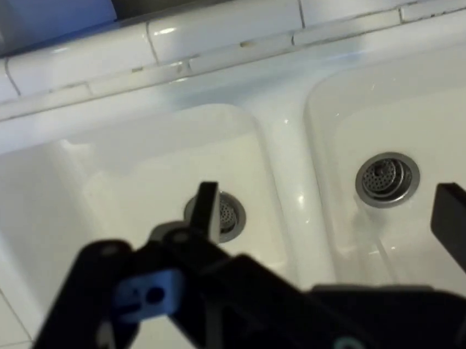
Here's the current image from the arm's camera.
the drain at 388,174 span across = 111 mm
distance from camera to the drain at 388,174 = 709 mm
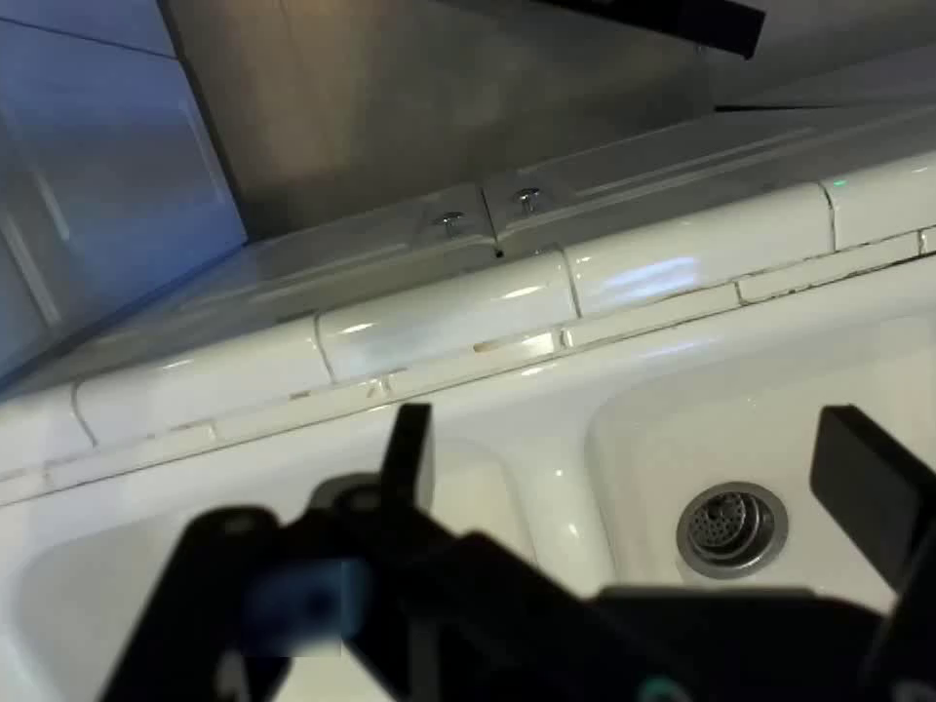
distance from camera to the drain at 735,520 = 720 mm
